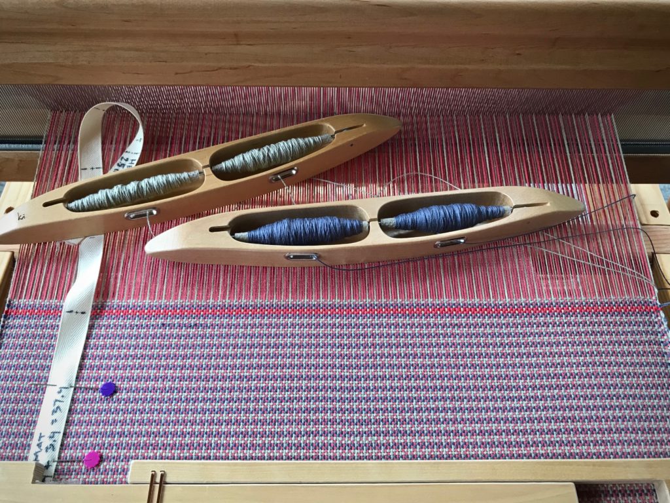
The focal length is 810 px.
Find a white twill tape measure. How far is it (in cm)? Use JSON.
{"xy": [76, 296], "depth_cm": 74.0}
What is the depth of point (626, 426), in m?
0.70
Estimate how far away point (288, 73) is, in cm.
73.8
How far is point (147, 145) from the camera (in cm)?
82.3
